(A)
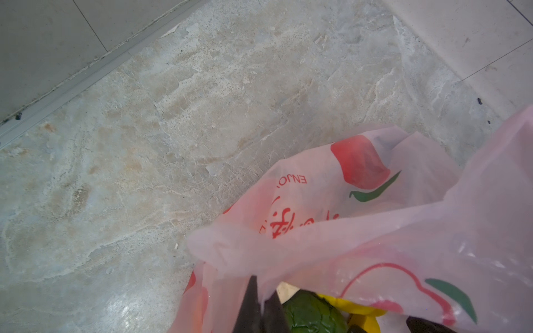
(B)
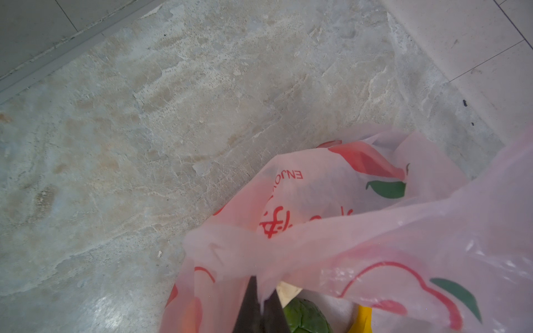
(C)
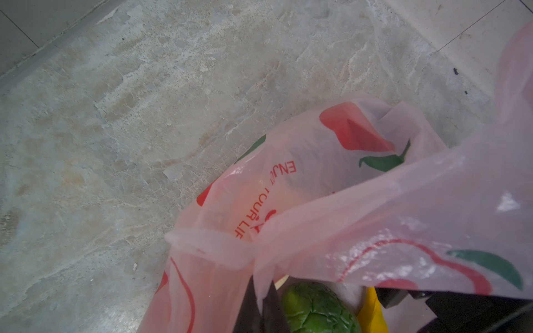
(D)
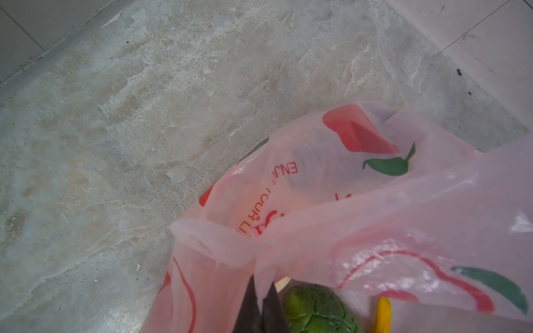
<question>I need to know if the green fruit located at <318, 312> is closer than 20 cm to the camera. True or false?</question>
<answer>True</answer>
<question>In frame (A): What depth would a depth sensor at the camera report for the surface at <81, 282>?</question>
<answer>15.5 cm</answer>
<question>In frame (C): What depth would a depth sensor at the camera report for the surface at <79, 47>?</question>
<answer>17.5 cm</answer>
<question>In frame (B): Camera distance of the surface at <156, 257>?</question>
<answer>15.8 cm</answer>
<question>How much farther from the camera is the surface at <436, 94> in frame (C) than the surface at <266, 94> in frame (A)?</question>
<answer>4.9 cm</answer>
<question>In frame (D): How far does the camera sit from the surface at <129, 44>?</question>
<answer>18.8 cm</answer>
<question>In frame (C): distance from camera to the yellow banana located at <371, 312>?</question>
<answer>18.5 cm</answer>
